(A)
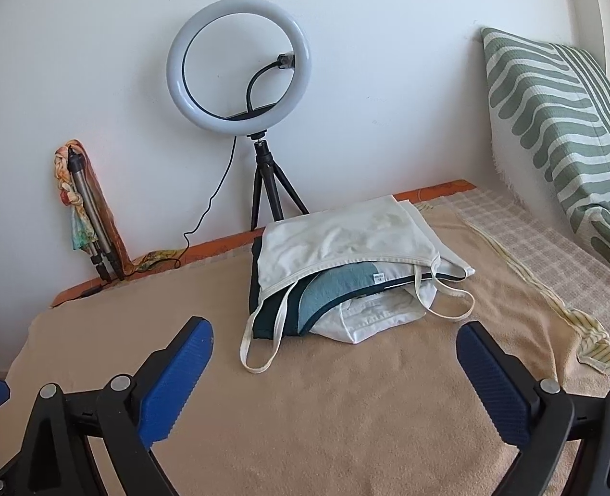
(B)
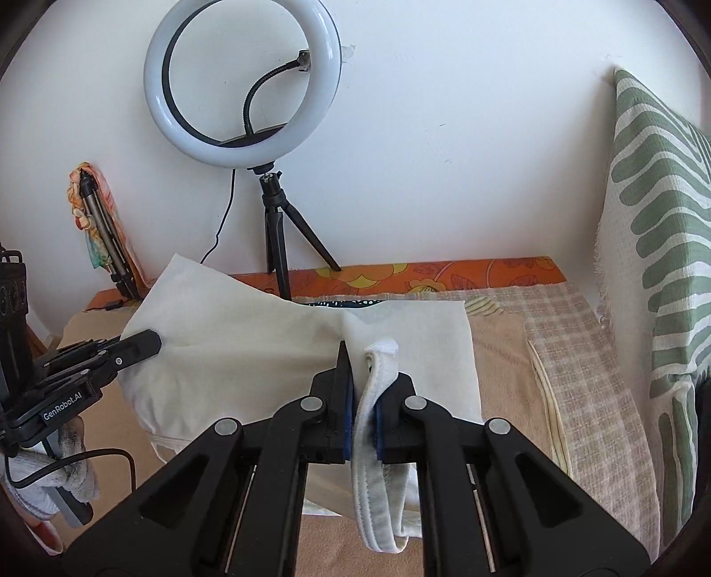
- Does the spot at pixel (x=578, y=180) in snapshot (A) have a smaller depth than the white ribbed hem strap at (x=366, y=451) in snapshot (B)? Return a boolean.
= false
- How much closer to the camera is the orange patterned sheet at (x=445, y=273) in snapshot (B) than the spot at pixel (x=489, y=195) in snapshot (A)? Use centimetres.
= 13.2
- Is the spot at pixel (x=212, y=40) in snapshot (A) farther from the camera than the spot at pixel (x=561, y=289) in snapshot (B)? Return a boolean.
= true
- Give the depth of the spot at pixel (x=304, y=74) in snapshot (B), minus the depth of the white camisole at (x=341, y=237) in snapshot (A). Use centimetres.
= -15.1
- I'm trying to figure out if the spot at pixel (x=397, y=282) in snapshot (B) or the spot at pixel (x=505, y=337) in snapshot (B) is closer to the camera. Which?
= spot at pixel (x=505, y=337) in snapshot (B)
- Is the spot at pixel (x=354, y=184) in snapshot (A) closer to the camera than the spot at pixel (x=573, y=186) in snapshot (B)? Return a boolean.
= false
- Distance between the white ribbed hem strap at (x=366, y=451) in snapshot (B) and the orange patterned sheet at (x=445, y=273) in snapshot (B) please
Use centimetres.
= 40.5
